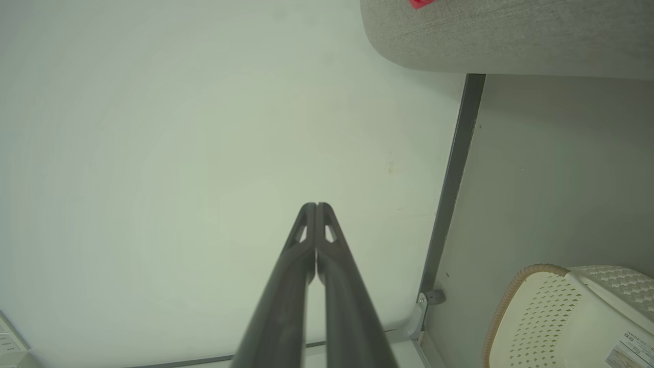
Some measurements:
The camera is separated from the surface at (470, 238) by 67.3 centimeters.
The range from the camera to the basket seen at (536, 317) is 41.0 centimeters.
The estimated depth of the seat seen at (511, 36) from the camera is 17.0 centimeters.
